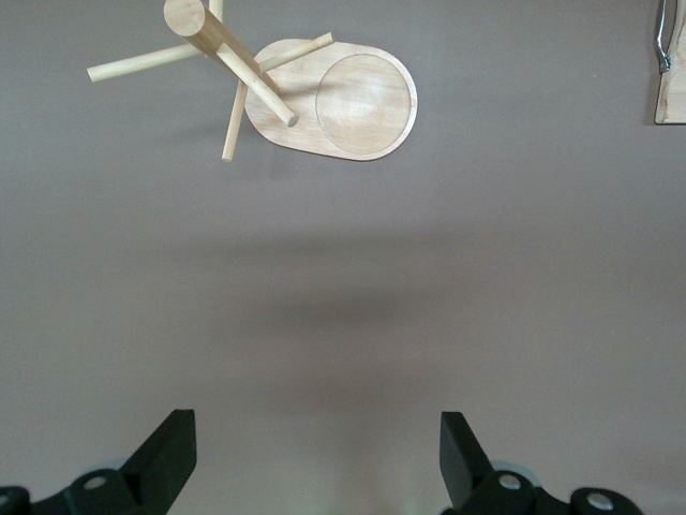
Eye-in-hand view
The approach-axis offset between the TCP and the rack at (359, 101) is 14.7in.
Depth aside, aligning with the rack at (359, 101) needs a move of 1.0in to the right and 9.1in up.
